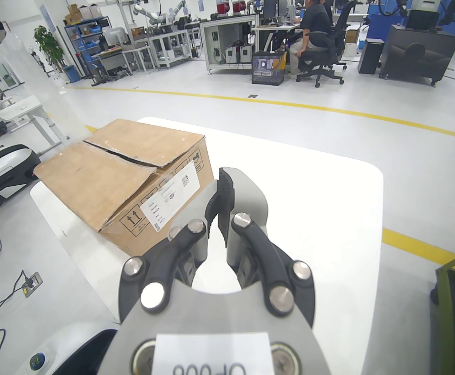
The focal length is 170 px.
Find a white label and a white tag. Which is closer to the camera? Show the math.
White label: at (171, 196), depth ≈ 31.3 cm
White tag: at (213, 346), depth ≈ 4.7 cm
Comparison: 4.7 < 31.3
Answer: white tag
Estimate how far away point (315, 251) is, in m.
0.315
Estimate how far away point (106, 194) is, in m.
0.253
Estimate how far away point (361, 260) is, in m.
0.289
